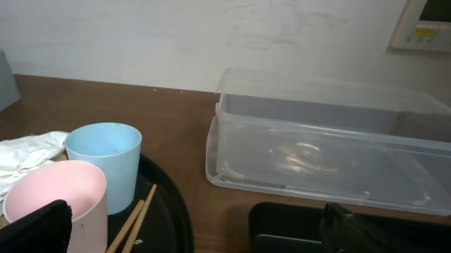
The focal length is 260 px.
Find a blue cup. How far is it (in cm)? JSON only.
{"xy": [103, 144], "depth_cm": 31.0}
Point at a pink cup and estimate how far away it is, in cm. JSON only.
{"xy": [69, 180], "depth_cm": 24.4}
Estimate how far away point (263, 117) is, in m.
0.492
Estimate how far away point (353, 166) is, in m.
0.312
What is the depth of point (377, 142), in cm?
28.6
